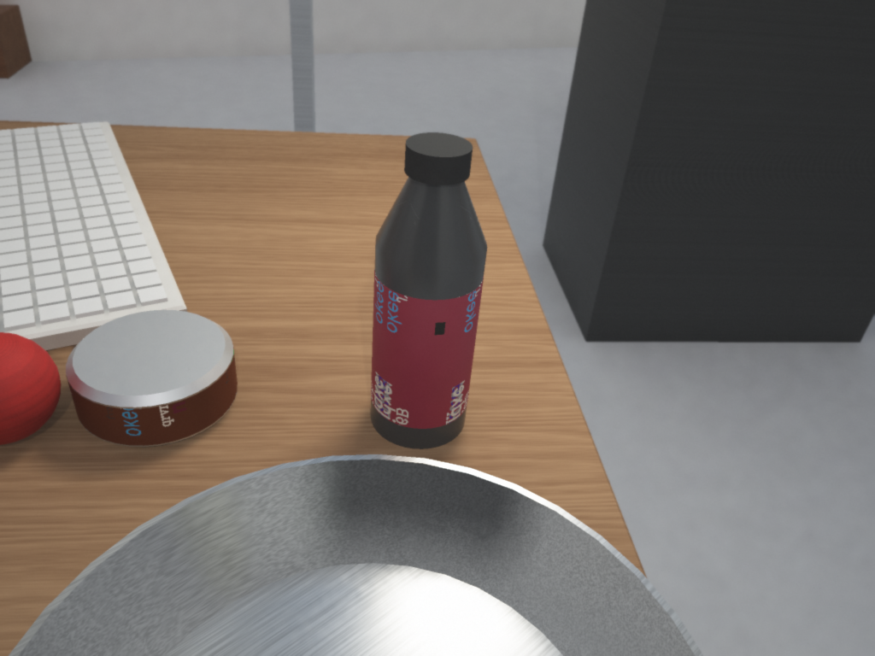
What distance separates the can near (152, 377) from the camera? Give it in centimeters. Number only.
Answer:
36.9
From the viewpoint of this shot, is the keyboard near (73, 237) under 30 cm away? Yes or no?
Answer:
no
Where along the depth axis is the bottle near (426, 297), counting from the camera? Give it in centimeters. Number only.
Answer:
33.5
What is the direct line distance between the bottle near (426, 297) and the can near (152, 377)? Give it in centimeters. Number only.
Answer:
15.0
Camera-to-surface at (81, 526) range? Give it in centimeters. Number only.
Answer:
33.3
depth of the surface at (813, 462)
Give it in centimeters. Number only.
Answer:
132.9
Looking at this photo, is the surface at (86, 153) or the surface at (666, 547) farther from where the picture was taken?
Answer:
surface at (666, 547)
